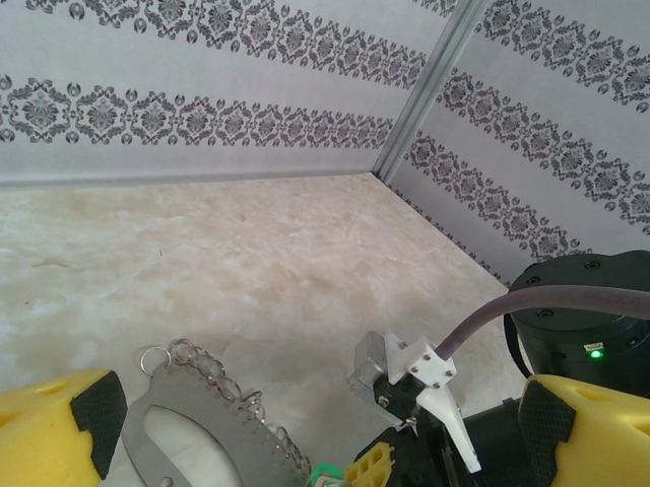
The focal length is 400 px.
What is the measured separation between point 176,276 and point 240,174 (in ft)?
0.90

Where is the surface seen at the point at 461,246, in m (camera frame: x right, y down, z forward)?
(0.288, -0.002, 0.802)

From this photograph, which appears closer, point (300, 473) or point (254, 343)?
point (300, 473)

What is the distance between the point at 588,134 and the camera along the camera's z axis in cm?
62.1

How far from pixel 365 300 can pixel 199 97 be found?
0.34 m

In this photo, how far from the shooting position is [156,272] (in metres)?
0.40

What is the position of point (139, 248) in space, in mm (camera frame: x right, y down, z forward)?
(-186, 1, 415)

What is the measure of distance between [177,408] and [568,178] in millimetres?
668

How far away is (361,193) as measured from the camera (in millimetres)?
728

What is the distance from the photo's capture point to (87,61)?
0.41m

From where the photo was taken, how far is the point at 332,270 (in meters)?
0.51

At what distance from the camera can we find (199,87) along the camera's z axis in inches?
20.02

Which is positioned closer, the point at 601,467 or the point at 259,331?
the point at 601,467

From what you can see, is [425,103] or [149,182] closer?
[149,182]

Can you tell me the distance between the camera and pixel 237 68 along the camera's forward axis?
524 millimetres

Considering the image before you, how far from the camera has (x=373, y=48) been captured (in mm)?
652

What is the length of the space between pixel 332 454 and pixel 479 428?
0.457 feet
